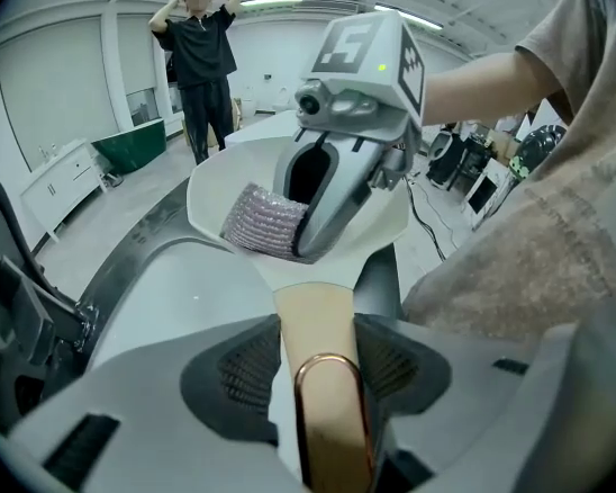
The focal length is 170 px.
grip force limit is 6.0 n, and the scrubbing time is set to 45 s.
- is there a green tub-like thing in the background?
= yes, there is
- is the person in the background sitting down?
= no, they're standing
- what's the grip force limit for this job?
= 6.0 n
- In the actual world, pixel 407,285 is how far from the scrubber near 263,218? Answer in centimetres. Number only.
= 131.8
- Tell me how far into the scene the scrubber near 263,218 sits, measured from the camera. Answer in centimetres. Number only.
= 10.6
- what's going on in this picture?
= a gripper holds a pan by its light wooden-looking handle while another hand-held gripper presses a shiny, ridged scrubber inside it, with a person standing in the room behind.
